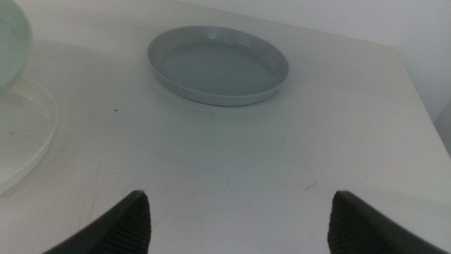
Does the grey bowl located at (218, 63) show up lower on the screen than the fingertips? No.
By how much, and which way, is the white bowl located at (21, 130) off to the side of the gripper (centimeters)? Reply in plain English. The left/right gap between the gripper fingers and the white bowl located at (21, 130) measures 19 cm left.
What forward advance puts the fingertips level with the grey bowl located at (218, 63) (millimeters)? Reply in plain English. Measured along the approach axis, the fingertips are short of the grey bowl located at (218, 63) by 342 mm.
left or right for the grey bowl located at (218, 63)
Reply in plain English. To line up with the grey bowl located at (218, 63), the gripper must shift left.
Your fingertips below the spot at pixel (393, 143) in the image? Yes.
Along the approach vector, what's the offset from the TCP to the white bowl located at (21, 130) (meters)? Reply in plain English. The white bowl located at (21, 130) lies ahead of the gripper tips, along the gripper axis, by 0.17 m.
